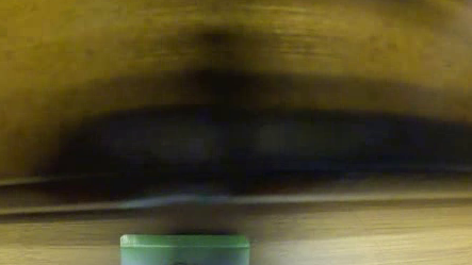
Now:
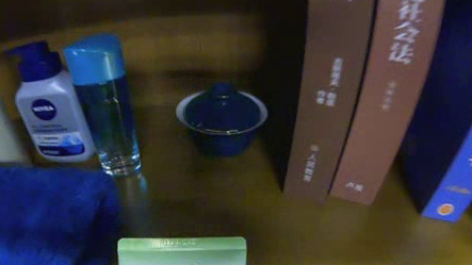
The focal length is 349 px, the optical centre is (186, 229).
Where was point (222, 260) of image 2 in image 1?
moved
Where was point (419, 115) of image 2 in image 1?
out of view
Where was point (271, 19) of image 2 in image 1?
out of view
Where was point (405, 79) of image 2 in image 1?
out of view
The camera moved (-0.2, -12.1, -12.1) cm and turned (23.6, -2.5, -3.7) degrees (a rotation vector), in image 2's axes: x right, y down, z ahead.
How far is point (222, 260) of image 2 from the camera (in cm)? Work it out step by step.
Same point in image 1: it moved, so can't triangulate
Depth: about 10.3 cm
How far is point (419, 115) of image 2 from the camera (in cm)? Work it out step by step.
Same point in image 1: out of view, so can't triangulate
Depth: about 23.6 cm
